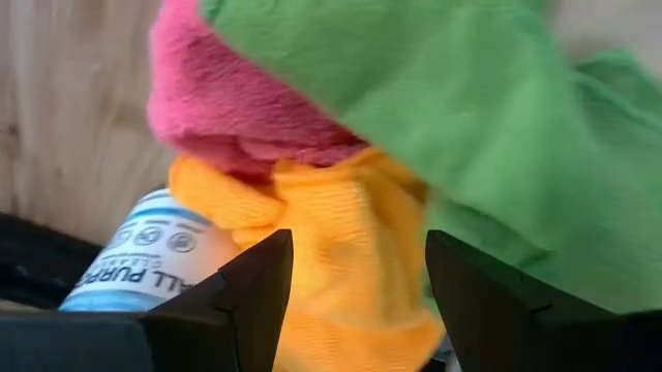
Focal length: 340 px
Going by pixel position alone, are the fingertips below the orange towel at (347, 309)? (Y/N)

N.

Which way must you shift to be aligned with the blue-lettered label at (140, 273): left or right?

Left.

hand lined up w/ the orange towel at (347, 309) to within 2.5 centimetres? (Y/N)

N.

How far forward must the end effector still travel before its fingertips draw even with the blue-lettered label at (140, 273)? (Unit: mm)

24 millimetres.

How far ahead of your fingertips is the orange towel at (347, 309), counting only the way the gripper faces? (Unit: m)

0.015 metres.

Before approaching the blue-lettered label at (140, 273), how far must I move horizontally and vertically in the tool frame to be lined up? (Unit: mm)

Left: 92 millimetres / down: 27 millimetres.

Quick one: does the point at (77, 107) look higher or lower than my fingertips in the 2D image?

Higher.

